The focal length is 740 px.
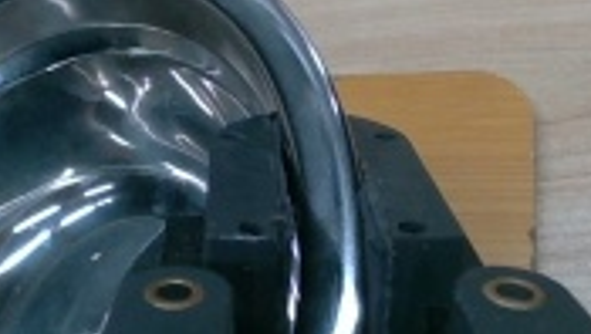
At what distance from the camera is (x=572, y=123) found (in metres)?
0.157

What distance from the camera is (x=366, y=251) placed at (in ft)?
0.276

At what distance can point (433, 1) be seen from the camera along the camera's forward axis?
182 mm

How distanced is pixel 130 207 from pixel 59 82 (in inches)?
1.34

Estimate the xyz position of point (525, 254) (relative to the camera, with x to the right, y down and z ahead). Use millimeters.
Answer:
(43, 16, 143)

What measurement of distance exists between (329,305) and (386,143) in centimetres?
3.3

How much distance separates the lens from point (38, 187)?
0.561 feet

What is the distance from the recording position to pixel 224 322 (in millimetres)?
67

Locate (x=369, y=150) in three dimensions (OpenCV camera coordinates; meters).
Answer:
(0.010, -0.002, 0.102)

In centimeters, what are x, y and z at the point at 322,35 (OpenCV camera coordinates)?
(0.7, -3.3, 18.6)

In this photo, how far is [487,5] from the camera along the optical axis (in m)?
0.177

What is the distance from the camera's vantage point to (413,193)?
89 mm

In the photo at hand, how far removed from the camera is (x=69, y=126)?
0.556 ft

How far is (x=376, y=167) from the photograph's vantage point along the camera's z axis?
0.096 metres

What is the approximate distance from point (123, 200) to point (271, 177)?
3.38 inches

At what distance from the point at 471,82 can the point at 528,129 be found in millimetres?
17
